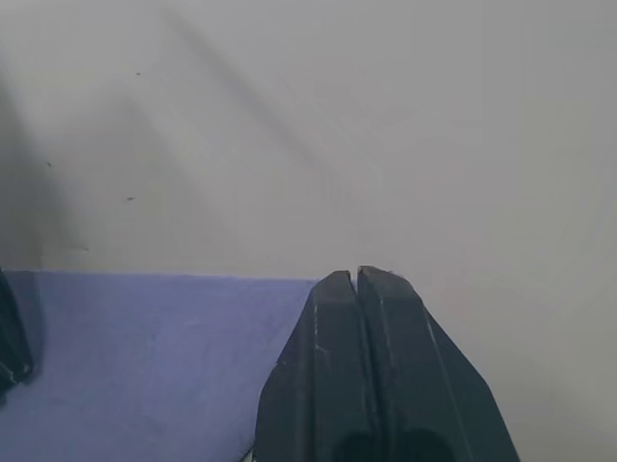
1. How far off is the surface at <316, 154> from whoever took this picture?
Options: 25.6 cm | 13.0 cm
13.0 cm
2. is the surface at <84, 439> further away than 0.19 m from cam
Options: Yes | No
No
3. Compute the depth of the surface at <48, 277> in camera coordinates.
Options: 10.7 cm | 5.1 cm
10.7 cm
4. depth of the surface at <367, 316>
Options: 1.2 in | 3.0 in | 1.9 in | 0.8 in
3.0 in
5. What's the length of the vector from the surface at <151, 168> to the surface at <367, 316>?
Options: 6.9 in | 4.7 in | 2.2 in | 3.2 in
3.2 in
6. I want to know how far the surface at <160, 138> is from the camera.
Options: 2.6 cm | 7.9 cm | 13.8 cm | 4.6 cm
13.8 cm
